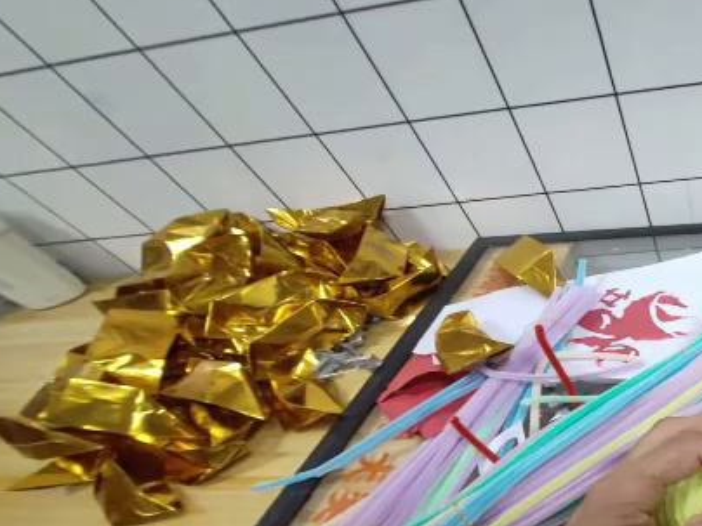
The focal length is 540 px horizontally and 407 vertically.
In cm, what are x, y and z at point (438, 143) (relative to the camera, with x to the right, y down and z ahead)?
(8.0, -15.3, 62.9)

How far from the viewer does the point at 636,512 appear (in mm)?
159

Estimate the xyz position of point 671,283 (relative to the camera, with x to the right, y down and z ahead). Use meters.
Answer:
(0.251, -0.001, 0.455)

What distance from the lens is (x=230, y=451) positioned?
1.552ft

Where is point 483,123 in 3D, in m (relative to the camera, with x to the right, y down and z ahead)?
(0.113, -0.173, 0.588)

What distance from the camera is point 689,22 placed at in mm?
445

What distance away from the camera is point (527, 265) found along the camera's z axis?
0.527 metres

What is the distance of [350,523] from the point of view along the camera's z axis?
0.338 m

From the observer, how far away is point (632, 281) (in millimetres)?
483

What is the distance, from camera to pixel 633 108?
506 millimetres

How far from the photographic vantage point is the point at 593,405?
308 millimetres

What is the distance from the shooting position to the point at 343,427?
1.494 feet
